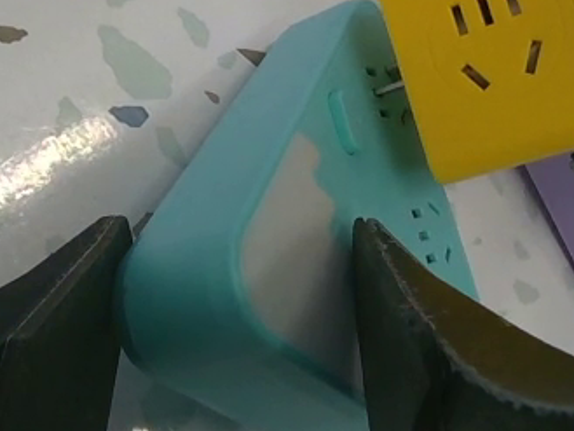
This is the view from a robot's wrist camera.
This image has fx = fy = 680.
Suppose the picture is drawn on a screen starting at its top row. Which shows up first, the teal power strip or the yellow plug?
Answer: the yellow plug
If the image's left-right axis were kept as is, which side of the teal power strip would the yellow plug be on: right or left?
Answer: right
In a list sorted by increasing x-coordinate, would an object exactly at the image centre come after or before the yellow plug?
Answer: before
